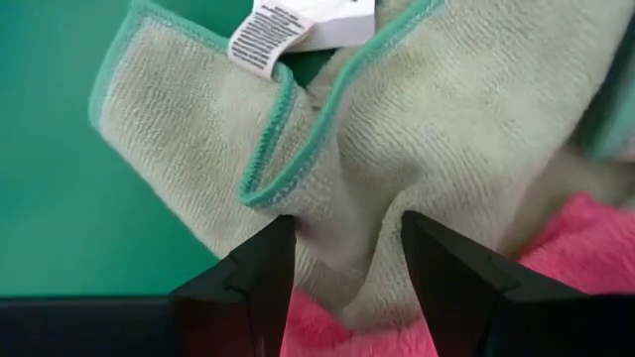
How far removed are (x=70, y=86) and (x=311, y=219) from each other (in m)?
0.140

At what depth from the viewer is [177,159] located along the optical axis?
131 millimetres

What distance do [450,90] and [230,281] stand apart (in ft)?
0.288

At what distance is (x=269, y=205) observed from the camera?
0.101 meters

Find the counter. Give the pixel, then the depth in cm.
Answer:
[60,207], 16.6 cm

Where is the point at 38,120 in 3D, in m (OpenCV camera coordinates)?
(-0.139, -0.028, 0.160)

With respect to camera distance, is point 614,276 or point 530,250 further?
point 530,250

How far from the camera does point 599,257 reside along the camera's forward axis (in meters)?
0.098

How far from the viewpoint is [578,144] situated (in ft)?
0.380

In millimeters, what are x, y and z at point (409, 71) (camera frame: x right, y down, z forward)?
(32, -35, 107)

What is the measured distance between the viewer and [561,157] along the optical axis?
0.117m

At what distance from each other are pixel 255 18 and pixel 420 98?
0.231ft

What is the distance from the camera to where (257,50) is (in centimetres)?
12.0

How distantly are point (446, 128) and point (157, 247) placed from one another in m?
0.143

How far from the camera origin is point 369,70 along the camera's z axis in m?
0.107

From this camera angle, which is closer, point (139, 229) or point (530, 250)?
point (530, 250)

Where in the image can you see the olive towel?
(436, 129)

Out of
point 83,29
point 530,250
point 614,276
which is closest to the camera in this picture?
point 614,276

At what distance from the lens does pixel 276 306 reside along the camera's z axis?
7.7 centimetres
